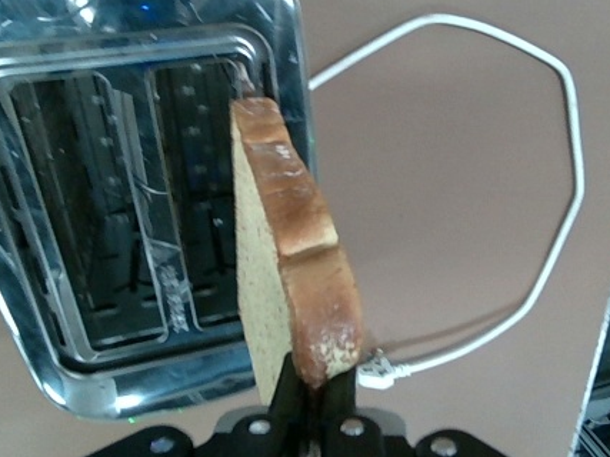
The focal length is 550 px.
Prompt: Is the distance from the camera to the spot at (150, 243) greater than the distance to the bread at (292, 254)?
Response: Yes

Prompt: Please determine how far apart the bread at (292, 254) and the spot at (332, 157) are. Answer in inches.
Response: 13.0 in

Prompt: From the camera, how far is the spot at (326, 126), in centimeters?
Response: 45.5 cm

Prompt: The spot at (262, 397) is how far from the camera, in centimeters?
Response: 21.7 cm

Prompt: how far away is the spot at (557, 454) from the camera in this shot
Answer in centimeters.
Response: 78.6 cm

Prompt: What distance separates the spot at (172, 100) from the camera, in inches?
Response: 9.5 in

